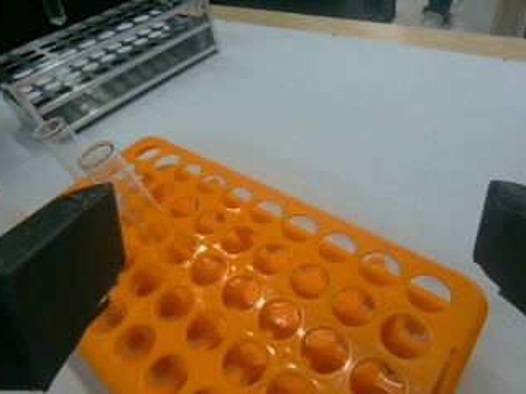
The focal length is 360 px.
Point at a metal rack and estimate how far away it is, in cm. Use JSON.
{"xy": [66, 77], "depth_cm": 36.2}
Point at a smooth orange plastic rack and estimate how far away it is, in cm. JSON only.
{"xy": [303, 307], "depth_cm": 15.2}
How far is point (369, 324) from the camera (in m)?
0.14
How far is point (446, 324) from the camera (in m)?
0.14
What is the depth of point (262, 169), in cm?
29.6
